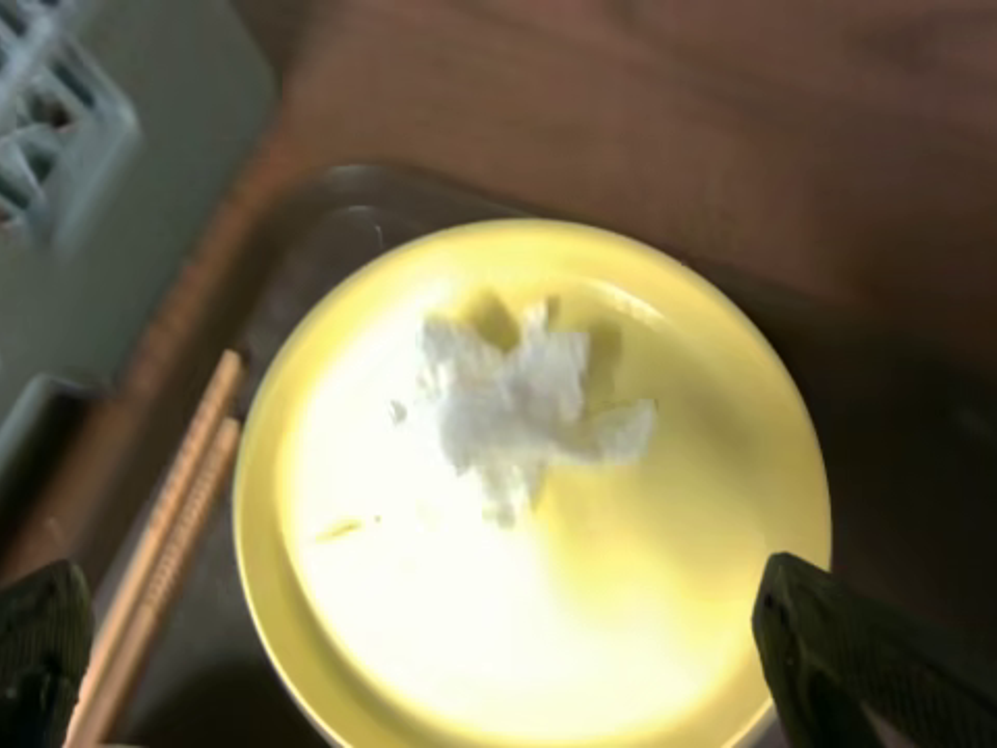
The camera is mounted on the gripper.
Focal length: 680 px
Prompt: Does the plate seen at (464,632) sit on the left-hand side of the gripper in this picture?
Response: No

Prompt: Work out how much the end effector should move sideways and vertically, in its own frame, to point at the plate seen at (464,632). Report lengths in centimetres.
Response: 1.7cm right / 9.6cm down.

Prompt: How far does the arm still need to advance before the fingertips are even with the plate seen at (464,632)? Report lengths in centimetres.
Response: 9.1cm.

